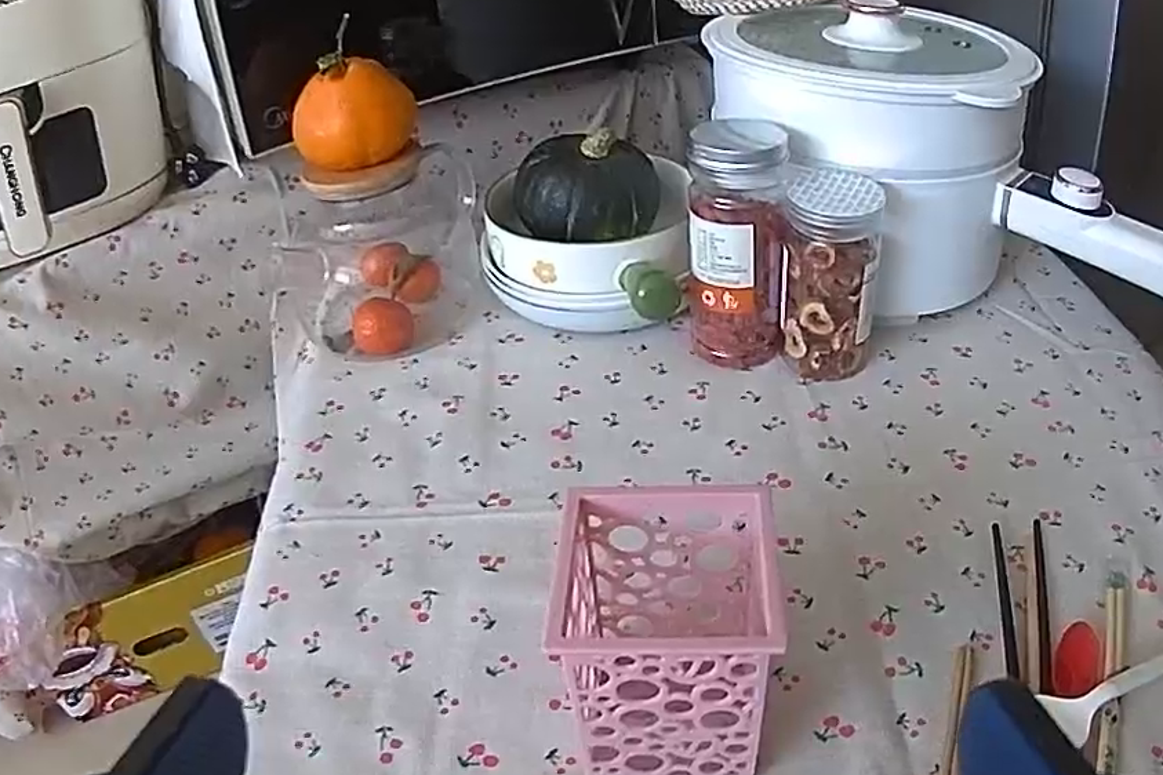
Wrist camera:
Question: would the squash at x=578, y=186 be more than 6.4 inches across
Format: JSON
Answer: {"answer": false}

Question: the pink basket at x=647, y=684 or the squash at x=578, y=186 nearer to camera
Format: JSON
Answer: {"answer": "pink basket"}

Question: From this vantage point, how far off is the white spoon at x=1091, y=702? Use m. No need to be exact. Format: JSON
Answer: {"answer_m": 0.31}

